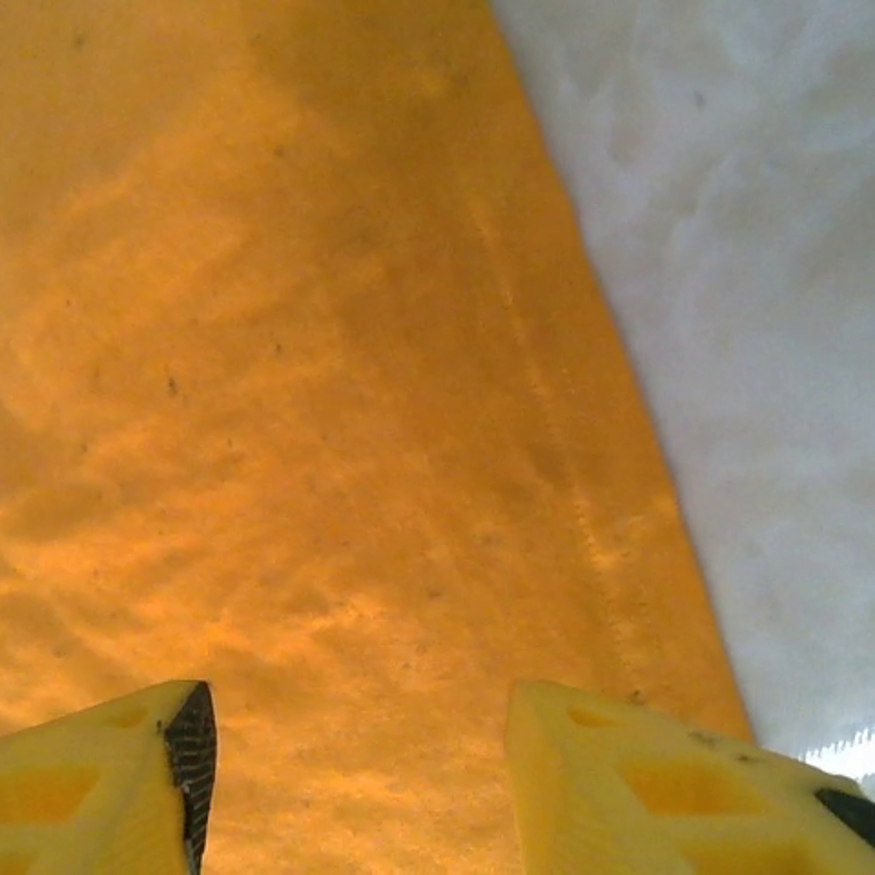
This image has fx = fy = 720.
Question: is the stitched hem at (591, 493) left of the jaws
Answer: No.

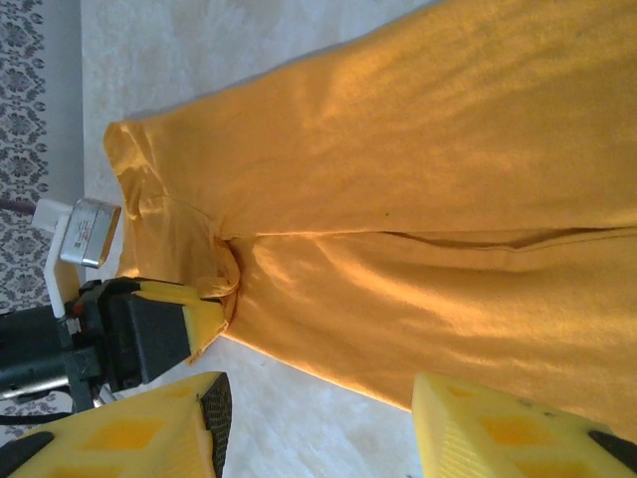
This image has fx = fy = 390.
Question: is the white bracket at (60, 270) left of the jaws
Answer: Yes.

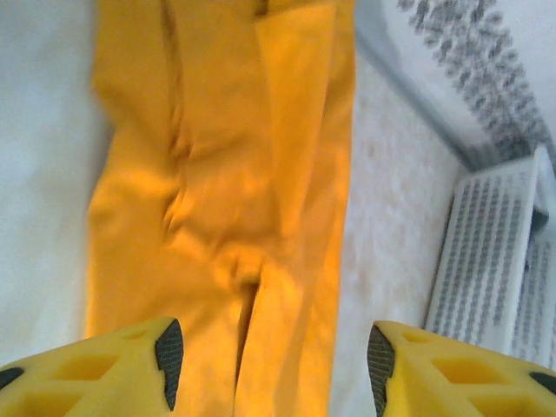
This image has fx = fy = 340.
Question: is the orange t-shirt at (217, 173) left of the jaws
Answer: Yes.

